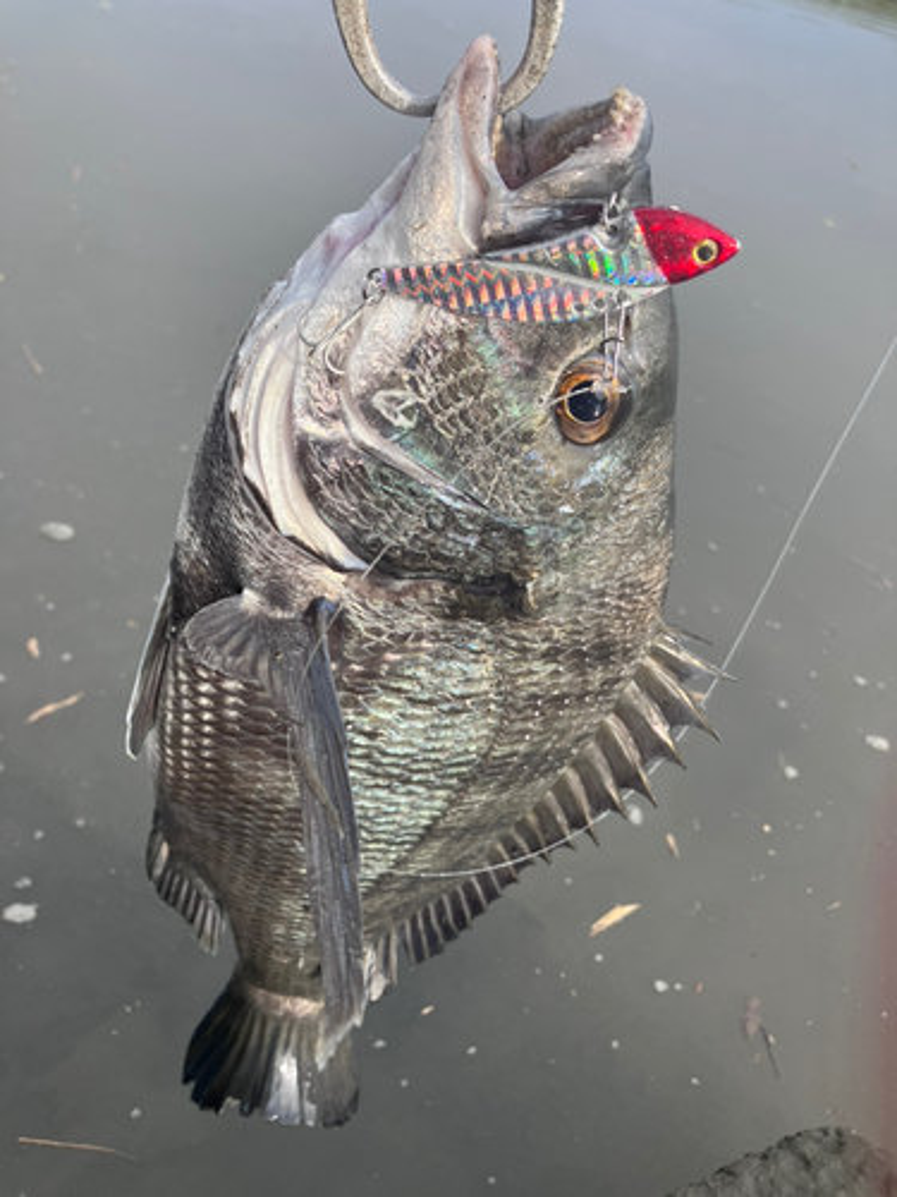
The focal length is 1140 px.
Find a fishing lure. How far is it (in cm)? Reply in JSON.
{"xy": [570, 271], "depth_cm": 22.5}
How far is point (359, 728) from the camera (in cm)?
28.6
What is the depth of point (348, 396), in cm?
25.4
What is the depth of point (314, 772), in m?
0.247
